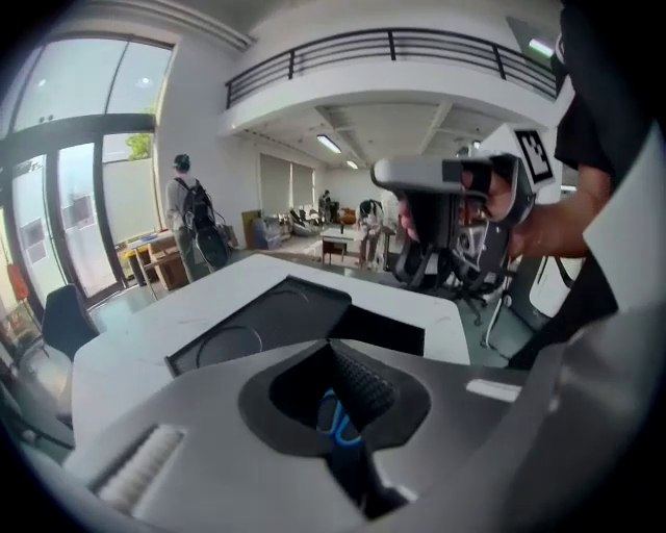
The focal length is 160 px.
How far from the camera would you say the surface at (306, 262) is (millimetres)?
Around 2843 mm
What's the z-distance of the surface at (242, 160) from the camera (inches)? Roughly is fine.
Around 117 in
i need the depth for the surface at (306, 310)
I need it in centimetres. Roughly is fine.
Around 23 cm
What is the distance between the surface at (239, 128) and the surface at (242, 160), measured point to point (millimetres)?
Around 931 mm
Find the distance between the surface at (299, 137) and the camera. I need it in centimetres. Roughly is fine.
Around 340 cm
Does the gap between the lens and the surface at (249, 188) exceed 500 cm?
No
